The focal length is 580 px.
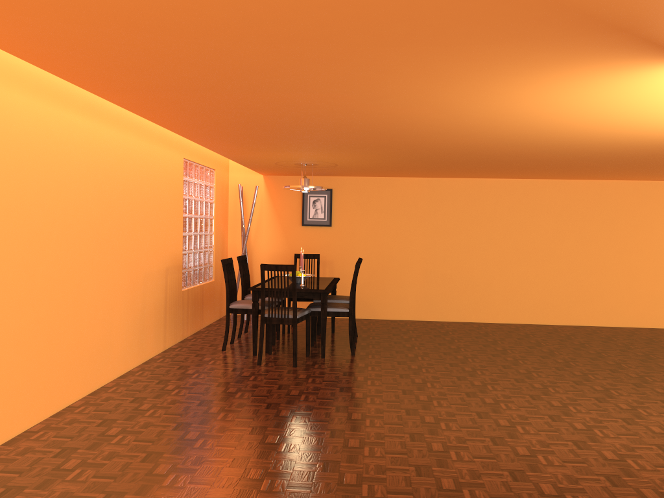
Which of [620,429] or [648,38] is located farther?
[620,429]

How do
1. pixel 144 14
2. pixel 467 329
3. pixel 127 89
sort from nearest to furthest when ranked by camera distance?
pixel 144 14
pixel 127 89
pixel 467 329

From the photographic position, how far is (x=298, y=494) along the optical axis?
2347 mm

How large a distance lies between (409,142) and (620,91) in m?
1.74

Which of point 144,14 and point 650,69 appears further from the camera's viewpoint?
point 650,69

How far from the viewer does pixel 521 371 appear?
14.8ft

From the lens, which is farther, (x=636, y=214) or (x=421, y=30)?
(x=636, y=214)

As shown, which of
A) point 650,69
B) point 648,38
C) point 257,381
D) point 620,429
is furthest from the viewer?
point 257,381

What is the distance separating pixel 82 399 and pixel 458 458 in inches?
90.0

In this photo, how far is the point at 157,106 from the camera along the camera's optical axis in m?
3.05

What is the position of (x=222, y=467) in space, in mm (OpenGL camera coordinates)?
(-496, -985, -2595)

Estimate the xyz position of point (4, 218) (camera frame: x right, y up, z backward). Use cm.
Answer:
(-159, 15, -279)

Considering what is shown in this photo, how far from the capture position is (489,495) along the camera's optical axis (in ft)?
7.77

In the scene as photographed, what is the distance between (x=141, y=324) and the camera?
14.7 feet

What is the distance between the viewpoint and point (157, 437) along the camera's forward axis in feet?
9.66

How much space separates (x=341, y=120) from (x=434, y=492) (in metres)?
2.04

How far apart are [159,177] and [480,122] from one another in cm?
272

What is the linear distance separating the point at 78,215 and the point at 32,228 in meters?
0.47

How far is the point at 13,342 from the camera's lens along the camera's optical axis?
9.45 ft

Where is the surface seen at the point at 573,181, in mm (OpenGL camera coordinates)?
(2825, 785, -6725)

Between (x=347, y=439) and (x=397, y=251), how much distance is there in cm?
411

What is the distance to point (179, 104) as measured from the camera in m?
2.99

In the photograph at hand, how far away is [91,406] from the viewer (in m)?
3.42
